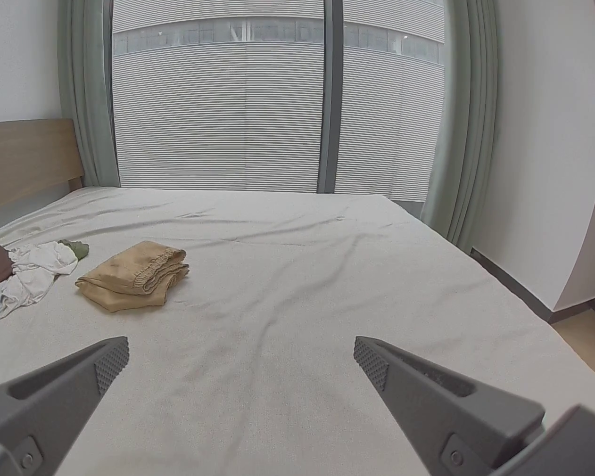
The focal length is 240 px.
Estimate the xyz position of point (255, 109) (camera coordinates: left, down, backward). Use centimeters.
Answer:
(22.7, -76.6, -132.6)

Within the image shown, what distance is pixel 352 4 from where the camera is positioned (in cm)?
105.4

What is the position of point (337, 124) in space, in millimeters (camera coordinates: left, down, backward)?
(-247, -632, -1317)

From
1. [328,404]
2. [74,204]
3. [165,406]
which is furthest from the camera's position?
[74,204]

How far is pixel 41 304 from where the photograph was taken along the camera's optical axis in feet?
1.194

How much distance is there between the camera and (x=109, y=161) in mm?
1177

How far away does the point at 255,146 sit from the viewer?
1.411 m

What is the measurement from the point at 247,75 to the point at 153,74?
59.0 centimetres

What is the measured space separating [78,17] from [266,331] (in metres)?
1.871

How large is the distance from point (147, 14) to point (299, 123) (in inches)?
47.88

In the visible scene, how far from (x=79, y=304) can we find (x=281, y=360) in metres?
0.459

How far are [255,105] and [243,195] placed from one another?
1.840 feet

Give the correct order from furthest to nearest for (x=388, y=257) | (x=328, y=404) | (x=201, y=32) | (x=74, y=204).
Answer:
(x=201, y=32) > (x=74, y=204) > (x=388, y=257) > (x=328, y=404)

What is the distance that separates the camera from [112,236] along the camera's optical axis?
69.0 cm

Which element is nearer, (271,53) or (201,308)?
(201,308)

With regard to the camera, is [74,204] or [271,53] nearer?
[74,204]

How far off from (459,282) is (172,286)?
78.2cm

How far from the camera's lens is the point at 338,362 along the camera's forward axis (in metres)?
0.403

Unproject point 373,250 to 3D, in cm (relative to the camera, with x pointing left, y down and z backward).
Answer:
(-24.8, 4.2, -81.0)

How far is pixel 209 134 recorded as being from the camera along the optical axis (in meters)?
1.335

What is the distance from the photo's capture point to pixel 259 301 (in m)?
0.527

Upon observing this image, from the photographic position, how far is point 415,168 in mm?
1484
